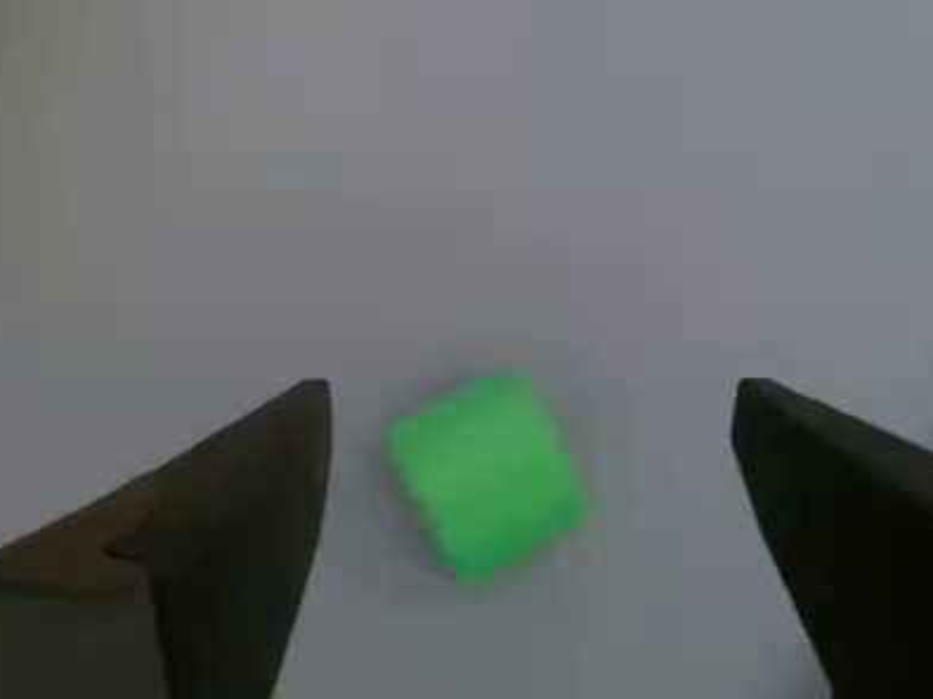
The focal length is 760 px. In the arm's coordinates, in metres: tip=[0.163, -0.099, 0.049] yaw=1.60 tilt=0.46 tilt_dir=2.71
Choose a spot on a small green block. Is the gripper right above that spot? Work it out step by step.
Small green block: at (485, 475)
Spot straight below the gripper: (452, 375)
Offset right in the image ≈ 0.002 m
Offset up in the image ≈ -0.018 m
Image right, in the arm's axes = (cos(yaw), sin(yaw)) = (cos(1.60), sin(1.60)) = (-0.029, 1.000)
Image up, in the arm's axes = (-sin(yaw), cos(yaw)) = (-1.000, -0.029)
Move = offset right · image right + offset up · image up = 0.002 · (-0.029, 1.000) + (-0.018) · (-1.000, -0.029) = (0.018, 0.003) m
New position = tip + move = (0.163, -0.099) + (0.018, 0.003) = (0.181, -0.096) m
Length of the move = √(0.018² + 0.003²) = 0.018 m
Lined up (within 0.02 m)? 0.018 < 0.02, so yes
